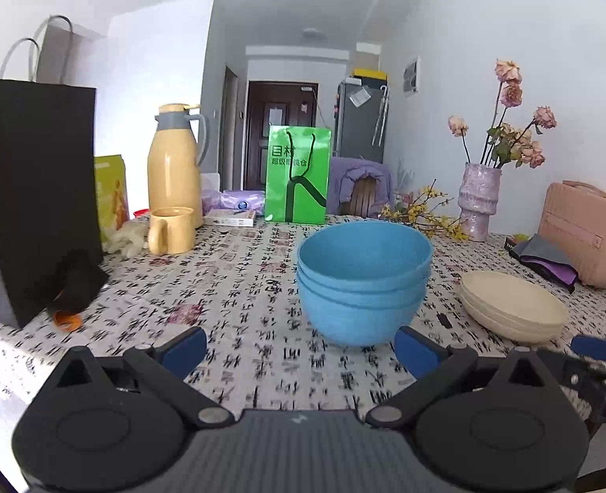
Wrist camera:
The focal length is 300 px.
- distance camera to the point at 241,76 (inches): 163
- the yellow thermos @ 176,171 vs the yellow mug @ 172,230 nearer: yellow mug
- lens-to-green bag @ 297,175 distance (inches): 32
